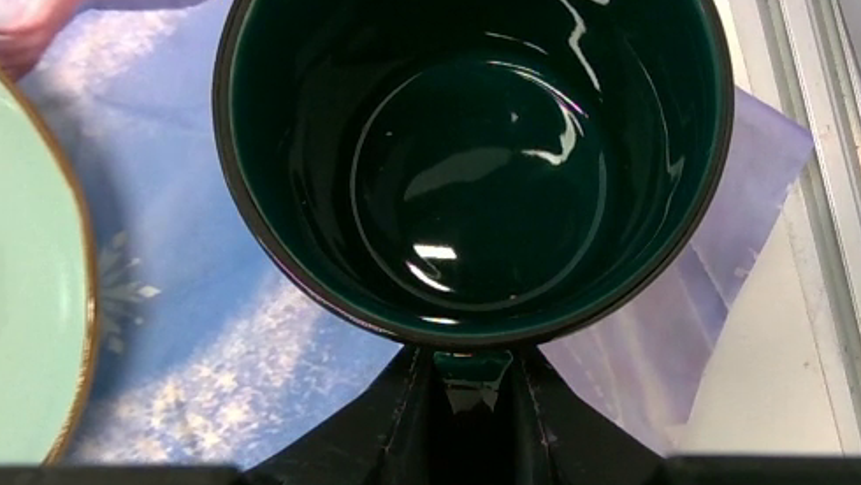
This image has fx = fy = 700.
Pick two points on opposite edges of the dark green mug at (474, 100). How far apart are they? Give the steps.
True size ≈ 8.2 cm
Edge pixels: (215, 100), (731, 100)
Apparent size = 731 - 215 = 516 px
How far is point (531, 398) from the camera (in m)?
0.10
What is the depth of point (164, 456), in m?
0.22
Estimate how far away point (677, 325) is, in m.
0.23
